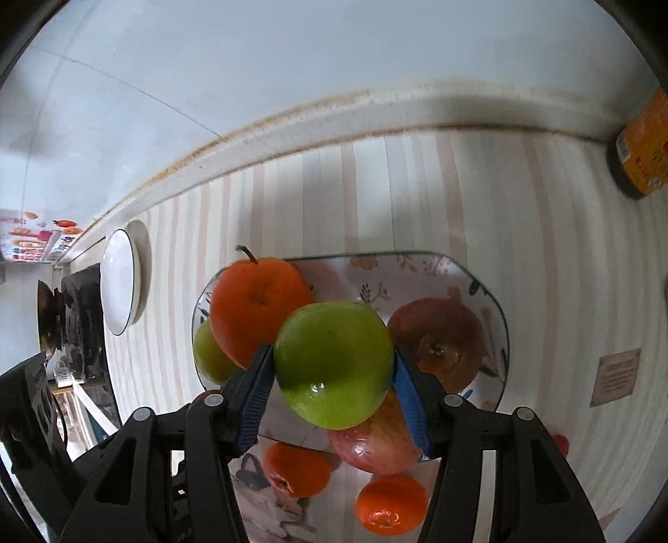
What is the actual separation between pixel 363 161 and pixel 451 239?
0.099 m

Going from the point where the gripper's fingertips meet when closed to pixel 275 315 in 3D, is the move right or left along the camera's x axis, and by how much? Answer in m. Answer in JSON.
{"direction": "left", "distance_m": 0.034}

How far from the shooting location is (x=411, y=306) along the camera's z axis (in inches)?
5.51

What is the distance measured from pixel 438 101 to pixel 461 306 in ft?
0.506

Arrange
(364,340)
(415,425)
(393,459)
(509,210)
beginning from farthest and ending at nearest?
1. (509,210)
2. (393,459)
3. (364,340)
4. (415,425)

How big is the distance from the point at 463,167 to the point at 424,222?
60 millimetres

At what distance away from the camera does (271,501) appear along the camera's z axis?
23.4 centimetres

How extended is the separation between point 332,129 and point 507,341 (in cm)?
21.5

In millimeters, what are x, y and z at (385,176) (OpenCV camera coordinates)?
(44, -89, 198)

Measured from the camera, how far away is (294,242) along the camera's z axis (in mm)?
226

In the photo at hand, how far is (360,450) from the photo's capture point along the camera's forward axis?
0.128m

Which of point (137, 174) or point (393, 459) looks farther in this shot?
point (137, 174)

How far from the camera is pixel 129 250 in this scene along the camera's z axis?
1.028 ft

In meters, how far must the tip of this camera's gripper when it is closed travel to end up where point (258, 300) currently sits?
0.055

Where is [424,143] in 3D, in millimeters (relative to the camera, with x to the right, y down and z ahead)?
(79, -119, 186)

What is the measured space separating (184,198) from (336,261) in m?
0.242

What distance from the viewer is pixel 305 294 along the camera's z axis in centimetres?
16.8

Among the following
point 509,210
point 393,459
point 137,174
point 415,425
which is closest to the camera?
point 415,425

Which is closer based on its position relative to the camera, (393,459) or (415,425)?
(415,425)

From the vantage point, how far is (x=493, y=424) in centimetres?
6.3

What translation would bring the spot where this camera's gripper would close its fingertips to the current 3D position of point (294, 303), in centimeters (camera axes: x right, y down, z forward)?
(-2.4, -2.5, 2.8)

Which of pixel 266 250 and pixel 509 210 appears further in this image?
pixel 266 250

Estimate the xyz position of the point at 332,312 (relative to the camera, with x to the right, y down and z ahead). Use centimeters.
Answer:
(0.0, 1.2, 10.9)

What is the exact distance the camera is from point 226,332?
0.491 ft

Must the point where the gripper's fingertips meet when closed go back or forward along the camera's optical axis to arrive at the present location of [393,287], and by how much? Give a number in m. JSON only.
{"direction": "forward", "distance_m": 0.054}

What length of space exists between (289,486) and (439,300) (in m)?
0.194

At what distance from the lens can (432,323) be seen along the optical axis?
12.6cm
